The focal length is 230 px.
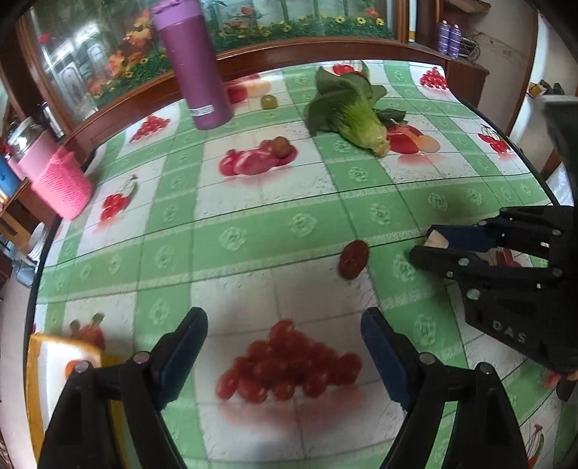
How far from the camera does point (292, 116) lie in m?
0.29

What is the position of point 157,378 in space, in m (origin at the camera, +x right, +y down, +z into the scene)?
(-0.044, 0.048, 0.058)

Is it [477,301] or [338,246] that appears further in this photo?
[338,246]

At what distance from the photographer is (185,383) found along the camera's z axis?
124 mm

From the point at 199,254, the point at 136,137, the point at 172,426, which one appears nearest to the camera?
the point at 172,426

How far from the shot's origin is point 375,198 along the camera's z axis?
19.5cm

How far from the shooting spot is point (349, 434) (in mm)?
99

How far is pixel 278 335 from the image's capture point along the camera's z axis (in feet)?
0.46

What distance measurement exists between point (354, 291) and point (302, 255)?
47 mm

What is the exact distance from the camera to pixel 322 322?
0.14 meters

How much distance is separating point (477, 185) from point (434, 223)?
10.2 centimetres

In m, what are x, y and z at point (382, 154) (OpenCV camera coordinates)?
(0.097, -0.084, 0.219)

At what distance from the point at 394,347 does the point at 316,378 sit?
7.0 cm

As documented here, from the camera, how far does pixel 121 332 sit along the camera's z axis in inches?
5.80

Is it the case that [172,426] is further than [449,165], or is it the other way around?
[449,165]

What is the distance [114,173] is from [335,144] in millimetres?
335

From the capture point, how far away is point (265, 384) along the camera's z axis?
0.12 m

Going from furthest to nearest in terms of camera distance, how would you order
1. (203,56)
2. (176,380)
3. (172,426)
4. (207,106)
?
(207,106) > (203,56) > (172,426) > (176,380)

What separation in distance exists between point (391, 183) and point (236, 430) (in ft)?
0.78

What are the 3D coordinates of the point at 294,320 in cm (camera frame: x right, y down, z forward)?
(0.4, 5.7, 14.5)

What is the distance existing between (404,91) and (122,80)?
3.705ft

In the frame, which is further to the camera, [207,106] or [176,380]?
[207,106]

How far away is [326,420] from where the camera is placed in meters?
0.11
